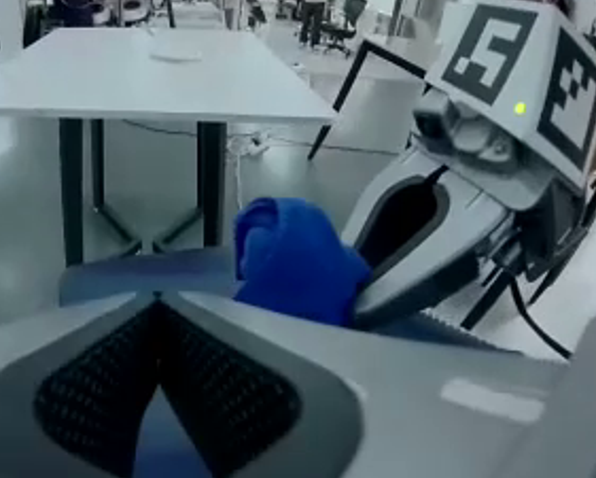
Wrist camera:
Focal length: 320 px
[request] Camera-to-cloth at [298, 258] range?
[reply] 17.2 centimeters
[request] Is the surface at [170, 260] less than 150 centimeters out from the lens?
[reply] Yes
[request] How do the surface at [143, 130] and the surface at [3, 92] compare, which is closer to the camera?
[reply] The surface at [3, 92]
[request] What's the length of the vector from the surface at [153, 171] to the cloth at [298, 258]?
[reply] 151.0 centimeters
